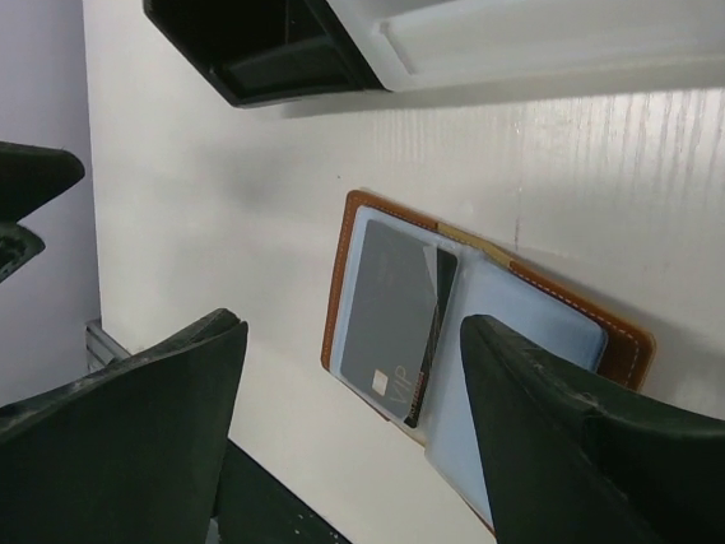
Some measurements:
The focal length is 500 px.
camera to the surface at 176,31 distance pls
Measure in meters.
roughly 0.243 meters
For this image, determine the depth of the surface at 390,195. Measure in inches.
roughly 9.4 inches
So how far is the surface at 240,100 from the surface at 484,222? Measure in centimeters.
roughly 14.8 centimeters
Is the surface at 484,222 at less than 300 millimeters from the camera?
yep
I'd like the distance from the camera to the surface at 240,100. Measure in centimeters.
roughly 26.3 centimeters
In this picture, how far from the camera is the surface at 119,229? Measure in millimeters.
roughly 549 millimeters
